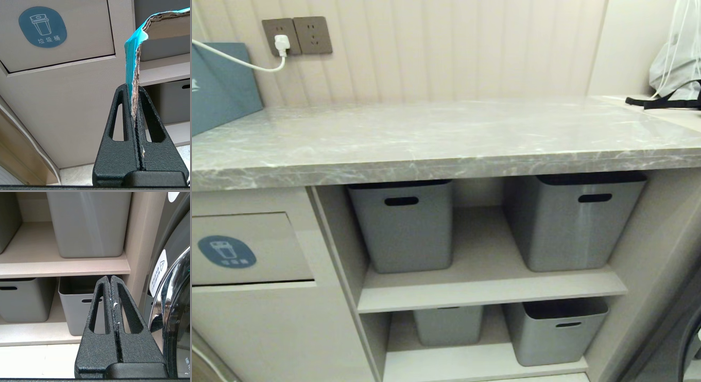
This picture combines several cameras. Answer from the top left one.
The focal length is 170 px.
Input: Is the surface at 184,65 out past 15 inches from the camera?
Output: Yes.
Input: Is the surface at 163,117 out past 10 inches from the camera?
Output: Yes.
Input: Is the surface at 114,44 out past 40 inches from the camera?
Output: No.
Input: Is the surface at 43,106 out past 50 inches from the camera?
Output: No.
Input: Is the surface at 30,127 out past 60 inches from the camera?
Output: No.
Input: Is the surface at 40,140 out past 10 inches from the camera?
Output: Yes.
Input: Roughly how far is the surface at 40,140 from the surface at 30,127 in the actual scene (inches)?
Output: 3.0 inches.
